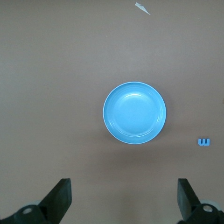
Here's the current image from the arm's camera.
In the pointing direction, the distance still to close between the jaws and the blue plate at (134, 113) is 43 centimetres.
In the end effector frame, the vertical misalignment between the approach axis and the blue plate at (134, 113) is 3 centimetres up.
